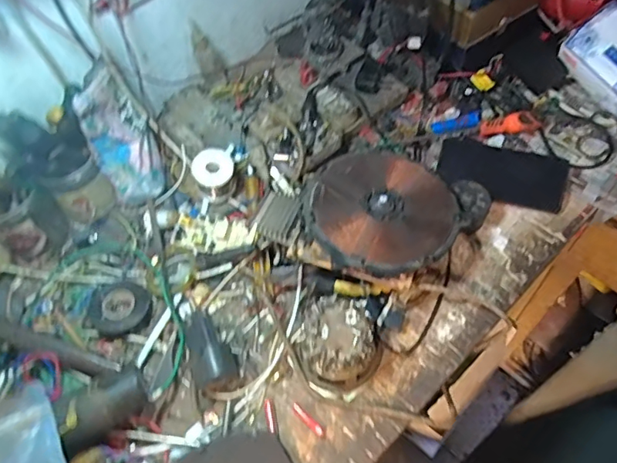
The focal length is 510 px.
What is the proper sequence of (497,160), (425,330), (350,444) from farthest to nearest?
(497,160), (425,330), (350,444)

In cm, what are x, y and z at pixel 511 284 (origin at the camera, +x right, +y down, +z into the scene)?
(24.5, 6.4, 61.3)

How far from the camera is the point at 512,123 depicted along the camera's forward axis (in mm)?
717

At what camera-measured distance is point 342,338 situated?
1.767ft

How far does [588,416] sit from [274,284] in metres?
0.782

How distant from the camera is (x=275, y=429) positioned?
0.549m

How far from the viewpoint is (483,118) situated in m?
0.734

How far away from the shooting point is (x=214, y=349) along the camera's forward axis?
55.2 cm

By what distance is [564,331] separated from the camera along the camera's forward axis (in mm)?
1229

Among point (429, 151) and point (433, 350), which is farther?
point (429, 151)

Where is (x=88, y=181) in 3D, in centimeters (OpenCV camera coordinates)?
(-28.8, -6.5, 66.4)

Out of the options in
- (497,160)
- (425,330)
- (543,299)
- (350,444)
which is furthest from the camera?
(543,299)

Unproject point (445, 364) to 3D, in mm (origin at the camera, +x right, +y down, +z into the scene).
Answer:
(154, 150, 571)

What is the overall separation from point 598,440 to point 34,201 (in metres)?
1.084

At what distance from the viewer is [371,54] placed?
85.1 cm

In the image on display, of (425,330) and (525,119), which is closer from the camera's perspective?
(425,330)

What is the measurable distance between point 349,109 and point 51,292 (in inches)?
18.36

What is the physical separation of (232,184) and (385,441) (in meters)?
0.368

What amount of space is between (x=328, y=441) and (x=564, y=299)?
0.830 m

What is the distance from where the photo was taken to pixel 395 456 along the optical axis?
122.3cm

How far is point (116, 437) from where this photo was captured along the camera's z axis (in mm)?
543

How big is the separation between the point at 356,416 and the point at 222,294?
21.5 centimetres

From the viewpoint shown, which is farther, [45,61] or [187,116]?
[187,116]
